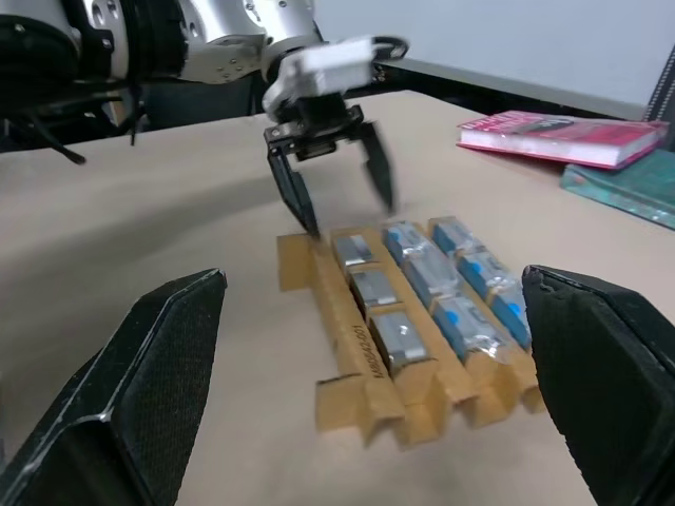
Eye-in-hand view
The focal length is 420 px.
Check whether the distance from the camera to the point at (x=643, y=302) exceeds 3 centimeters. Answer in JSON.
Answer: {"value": true}
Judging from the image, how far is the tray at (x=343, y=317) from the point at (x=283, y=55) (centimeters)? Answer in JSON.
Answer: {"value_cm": 20.0}
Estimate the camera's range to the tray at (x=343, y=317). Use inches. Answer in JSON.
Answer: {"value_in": 10.9}
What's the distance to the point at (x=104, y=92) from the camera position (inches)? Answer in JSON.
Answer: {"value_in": 11.2}
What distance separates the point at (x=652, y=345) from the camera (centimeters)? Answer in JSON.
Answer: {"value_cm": 6.2}
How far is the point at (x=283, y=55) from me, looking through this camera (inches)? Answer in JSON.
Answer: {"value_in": 12.3}
